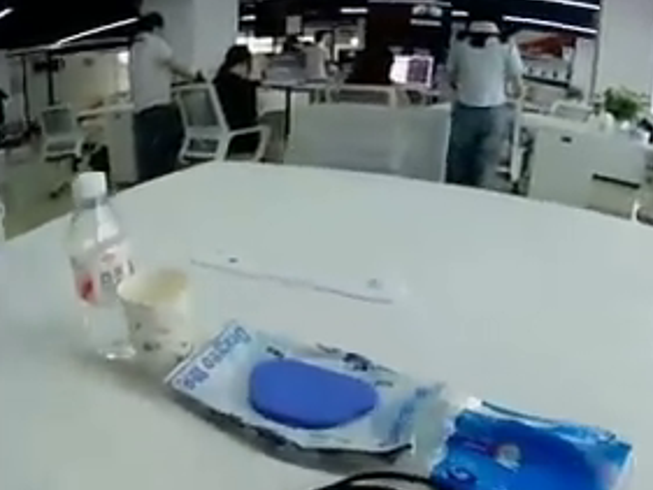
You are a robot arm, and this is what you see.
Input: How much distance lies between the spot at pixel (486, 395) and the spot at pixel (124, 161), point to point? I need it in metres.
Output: 4.46 m.
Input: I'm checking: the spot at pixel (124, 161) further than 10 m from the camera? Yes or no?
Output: No.
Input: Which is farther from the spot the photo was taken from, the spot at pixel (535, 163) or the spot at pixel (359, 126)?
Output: The spot at pixel (535, 163).
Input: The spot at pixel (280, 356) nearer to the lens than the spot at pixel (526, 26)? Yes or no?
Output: Yes.
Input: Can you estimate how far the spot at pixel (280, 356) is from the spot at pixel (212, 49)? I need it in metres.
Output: 5.81 m.
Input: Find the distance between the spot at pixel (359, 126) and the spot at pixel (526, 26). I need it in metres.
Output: 5.12 m.
